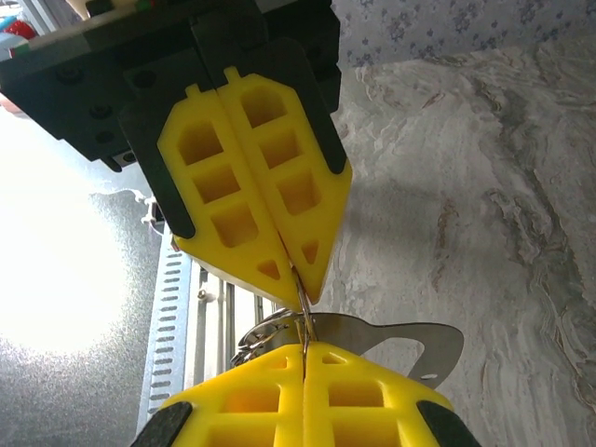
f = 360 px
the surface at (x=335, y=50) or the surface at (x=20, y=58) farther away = the surface at (x=335, y=50)
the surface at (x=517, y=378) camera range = 0.315 m
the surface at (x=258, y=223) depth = 0.095 m
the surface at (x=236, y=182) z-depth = 0.100 m
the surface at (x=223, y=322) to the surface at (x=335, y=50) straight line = 0.302 m
